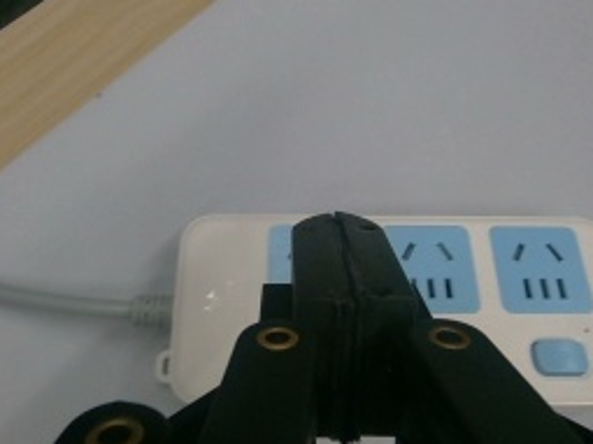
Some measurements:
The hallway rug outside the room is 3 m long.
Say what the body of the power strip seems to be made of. It seems to be made of plastic.
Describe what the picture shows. A closed black gripper is in front of a white power strip with light blue socket panels, lying on a pale surface with a wood-coloured piece in the upper left corner.
what depth is the surface at (275, 70) at
[centimeters] No need to be exact. Just the number. 26
Looking at this photo, is the strip at (536, 328) or the surface at (122, 219) farther from where the picture was taken? surface at (122, 219)
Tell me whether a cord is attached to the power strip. Yes, a cord comes out of its left end.
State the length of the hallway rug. 3 m
